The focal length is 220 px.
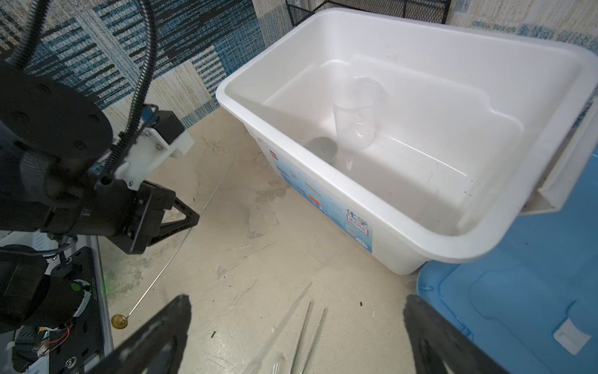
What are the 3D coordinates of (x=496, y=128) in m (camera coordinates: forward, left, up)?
(0.277, -0.248, 0.069)

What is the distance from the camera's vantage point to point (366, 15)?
0.31m

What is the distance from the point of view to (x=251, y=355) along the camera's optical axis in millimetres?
277

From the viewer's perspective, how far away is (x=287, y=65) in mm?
339

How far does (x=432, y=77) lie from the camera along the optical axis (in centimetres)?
29.6

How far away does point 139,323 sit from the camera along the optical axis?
1.078 ft

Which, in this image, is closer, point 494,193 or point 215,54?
point 494,193

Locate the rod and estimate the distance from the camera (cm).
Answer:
(143, 296), 35.0 cm

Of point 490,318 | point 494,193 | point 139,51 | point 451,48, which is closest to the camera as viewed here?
point 494,193

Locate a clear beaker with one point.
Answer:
(359, 114)

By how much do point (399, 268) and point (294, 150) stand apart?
7.18 inches

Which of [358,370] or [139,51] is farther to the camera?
[139,51]

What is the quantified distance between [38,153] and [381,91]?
39.5cm

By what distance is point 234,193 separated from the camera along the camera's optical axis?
420 millimetres

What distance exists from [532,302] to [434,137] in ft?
0.73

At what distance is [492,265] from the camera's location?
266 millimetres

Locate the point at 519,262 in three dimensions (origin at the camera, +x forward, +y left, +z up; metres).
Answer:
(0.262, -0.261, -0.084)

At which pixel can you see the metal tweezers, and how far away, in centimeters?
[299, 340], 27.4 centimeters

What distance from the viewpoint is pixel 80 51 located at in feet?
1.41

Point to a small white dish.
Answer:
(322,150)

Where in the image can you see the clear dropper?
(279, 330)

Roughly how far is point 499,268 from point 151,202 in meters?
0.40
